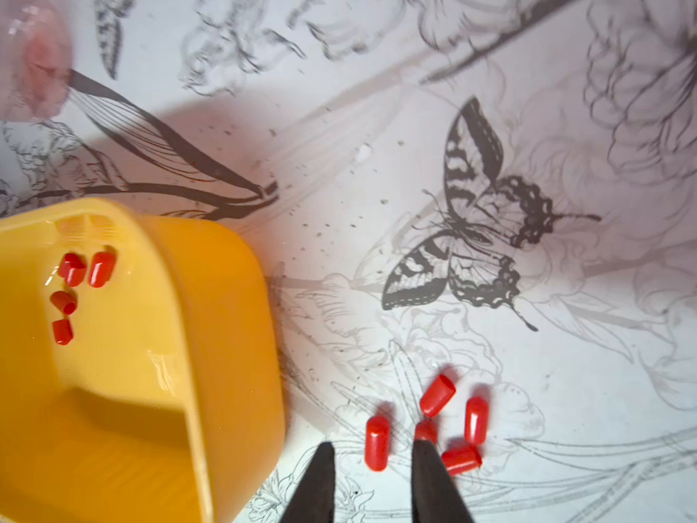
[request] can u tell if the shallow yellow plastic storage box near (116, 434) is left or right of gripper
[reply] left
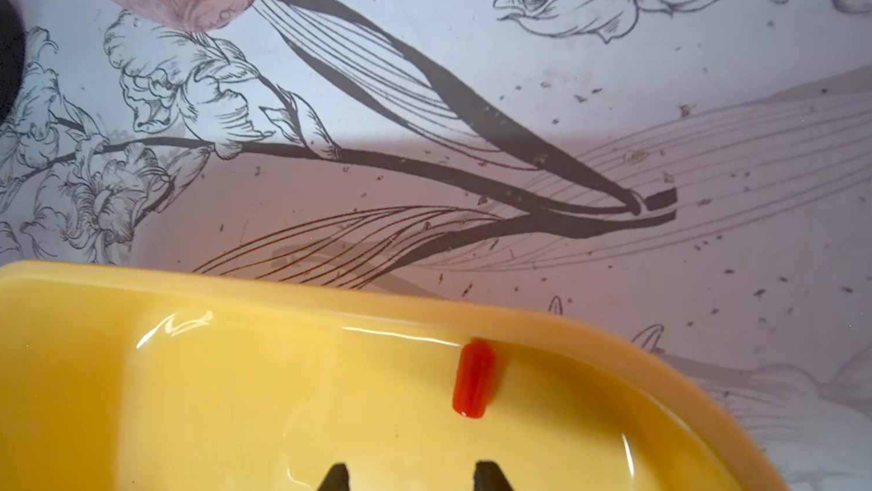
[request] can u tell if the yellow tray near (152, 406) is left or right of gripper
[reply] left
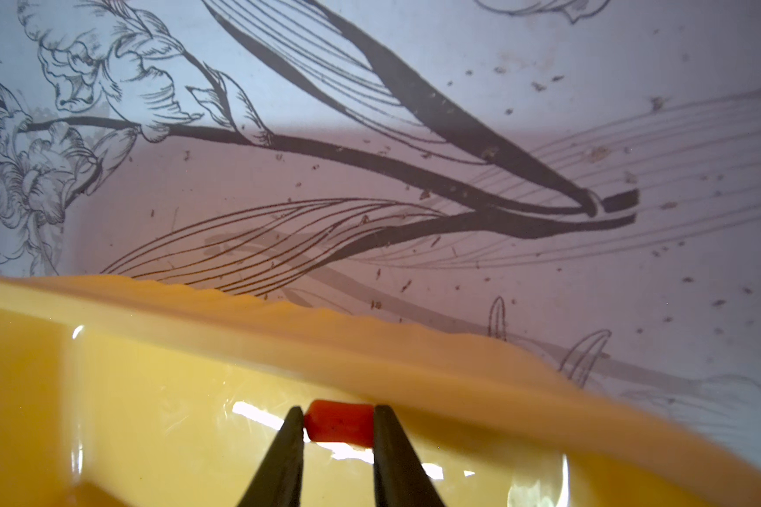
[request] can u tell if the yellow tray near (112, 391) is left or right of gripper
[reply] left
